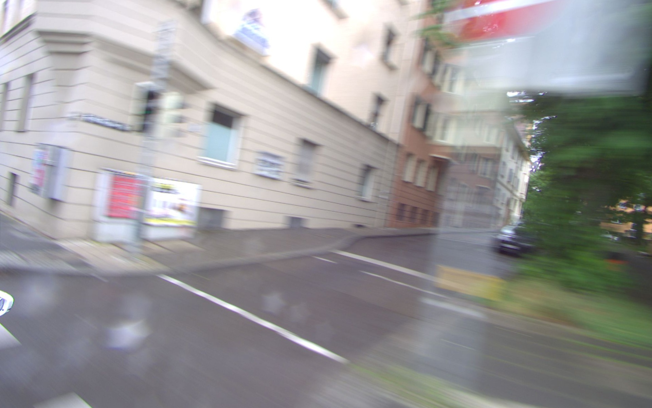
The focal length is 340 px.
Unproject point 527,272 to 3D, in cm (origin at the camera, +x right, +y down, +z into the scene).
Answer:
(500, 142, 837)

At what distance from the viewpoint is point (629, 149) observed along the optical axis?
5767 millimetres

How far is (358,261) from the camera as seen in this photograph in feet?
29.5

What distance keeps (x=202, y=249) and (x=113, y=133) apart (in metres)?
3.04

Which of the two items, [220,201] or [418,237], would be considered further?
[418,237]

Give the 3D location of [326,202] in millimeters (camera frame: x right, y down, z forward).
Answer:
(-42, -397, 13558)

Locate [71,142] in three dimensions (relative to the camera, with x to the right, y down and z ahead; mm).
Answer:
(-5233, -1377, 6840)

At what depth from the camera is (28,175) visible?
858 cm

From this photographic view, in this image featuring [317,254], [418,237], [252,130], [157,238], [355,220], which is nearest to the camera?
[157,238]

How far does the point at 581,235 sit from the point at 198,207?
9.61m

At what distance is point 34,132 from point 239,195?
5343 millimetres

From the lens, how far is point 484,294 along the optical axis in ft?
22.7

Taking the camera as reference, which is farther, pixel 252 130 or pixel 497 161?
pixel 497 161

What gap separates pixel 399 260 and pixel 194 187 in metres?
6.02

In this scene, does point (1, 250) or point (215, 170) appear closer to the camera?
point (1, 250)

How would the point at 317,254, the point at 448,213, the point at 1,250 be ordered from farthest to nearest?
1. the point at 448,213
2. the point at 317,254
3. the point at 1,250

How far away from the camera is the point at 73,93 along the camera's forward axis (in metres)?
7.01

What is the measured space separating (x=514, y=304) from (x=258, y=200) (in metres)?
7.51

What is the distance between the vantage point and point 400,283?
7.52 m

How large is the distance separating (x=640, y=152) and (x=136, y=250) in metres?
10.3

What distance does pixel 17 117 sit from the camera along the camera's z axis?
32.0 feet

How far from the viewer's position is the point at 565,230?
25.4ft

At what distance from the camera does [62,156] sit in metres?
6.77
